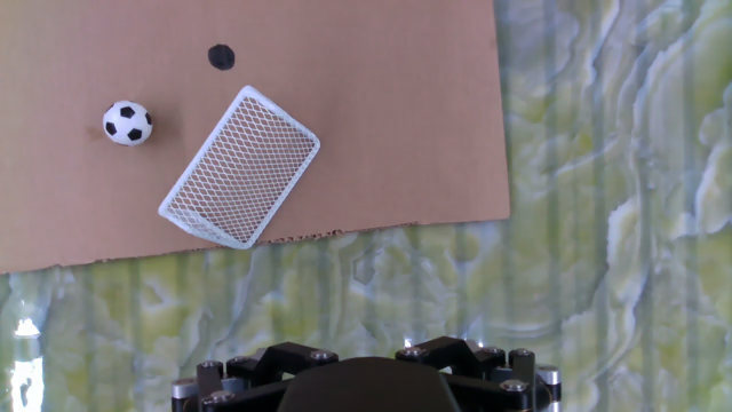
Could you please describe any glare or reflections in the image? Bright glare at the lower left.
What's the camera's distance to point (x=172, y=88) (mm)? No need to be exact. 432
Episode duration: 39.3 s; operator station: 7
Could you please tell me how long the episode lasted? The episode lasted 39.3 s.
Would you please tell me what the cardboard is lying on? The cardboard is lying on a green and white marble-patterned surface.
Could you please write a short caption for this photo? A robot gripper hovers near a toy soccer ball and a small white goal with netting.
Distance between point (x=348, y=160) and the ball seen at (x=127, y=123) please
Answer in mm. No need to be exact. 174
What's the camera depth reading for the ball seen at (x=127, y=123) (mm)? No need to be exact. 398
